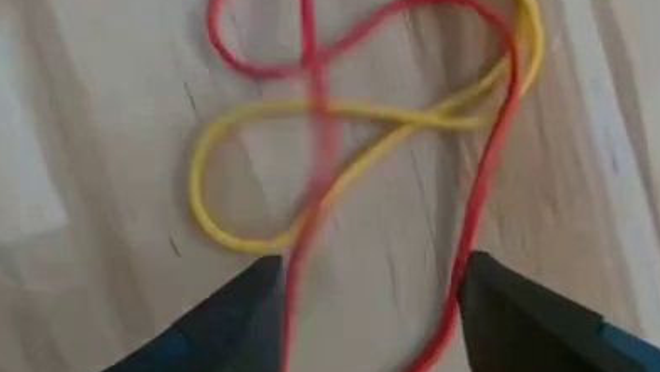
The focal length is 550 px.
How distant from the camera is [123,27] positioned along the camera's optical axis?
0.121 metres

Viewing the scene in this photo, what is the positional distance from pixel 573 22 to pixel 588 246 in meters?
0.054

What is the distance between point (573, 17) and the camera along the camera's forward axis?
0.422 ft

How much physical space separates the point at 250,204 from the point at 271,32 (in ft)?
0.130

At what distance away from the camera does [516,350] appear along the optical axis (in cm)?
7.9

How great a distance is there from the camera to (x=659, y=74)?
0.432 feet

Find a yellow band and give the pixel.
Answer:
(359,110)

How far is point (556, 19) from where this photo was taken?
0.421ft

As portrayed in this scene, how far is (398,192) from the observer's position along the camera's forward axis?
0.425 ft

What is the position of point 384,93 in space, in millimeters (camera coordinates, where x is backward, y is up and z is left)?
(-127, 21, -13)

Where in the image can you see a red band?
(351, 184)

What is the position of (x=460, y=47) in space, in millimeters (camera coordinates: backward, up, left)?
(-127, 32, -30)

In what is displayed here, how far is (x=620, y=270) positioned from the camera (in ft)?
0.445

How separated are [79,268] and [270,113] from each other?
0.186 feet

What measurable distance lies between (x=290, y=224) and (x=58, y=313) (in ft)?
0.190

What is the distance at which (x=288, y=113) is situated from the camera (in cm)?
12.6
